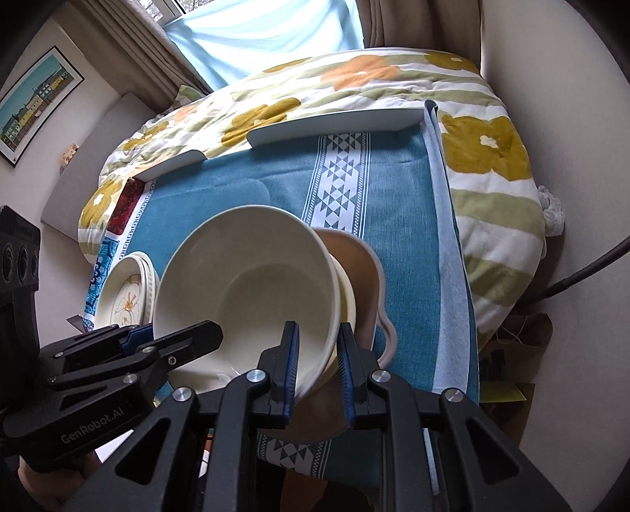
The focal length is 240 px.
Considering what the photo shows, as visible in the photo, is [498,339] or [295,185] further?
[498,339]

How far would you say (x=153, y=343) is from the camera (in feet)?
0.323

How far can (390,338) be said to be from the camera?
0.430 feet

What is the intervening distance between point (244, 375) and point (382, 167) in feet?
0.846

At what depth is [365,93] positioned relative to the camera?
59.1cm

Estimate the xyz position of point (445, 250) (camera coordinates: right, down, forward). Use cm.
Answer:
(10.5, -1.5, 17.8)

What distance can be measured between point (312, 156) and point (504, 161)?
0.434 meters

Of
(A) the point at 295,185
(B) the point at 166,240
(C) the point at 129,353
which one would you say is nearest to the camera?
(C) the point at 129,353

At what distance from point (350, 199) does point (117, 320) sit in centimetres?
38.6

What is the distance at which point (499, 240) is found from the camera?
1.134ft

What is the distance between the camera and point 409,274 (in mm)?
202

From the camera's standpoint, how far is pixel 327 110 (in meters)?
0.588

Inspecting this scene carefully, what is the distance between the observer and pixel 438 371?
16.3cm

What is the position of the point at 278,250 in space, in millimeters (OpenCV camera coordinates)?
(-23, -12, 148)

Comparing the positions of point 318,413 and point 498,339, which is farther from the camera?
point 498,339

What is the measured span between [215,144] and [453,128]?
30.12 inches

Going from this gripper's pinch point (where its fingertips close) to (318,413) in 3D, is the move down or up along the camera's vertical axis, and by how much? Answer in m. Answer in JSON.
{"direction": "down", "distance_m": 0.054}

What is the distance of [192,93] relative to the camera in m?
1.165

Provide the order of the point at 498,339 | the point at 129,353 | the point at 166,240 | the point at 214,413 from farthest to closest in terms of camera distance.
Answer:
the point at 498,339 > the point at 166,240 > the point at 129,353 > the point at 214,413

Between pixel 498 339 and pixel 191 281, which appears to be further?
pixel 498 339

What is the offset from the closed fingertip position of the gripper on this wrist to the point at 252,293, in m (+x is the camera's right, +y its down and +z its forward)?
(-0.045, -0.020, 0.034)

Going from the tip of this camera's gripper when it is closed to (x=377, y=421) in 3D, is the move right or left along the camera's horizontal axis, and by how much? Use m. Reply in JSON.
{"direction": "right", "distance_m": 0.018}

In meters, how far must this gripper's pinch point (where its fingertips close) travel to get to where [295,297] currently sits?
0.032

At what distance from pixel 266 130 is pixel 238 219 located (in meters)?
0.244

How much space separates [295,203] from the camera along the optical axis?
0.898 feet

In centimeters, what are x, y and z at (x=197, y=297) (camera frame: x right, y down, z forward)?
(-8.0, 1.9, 14.8)

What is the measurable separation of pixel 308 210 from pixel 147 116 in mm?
1829
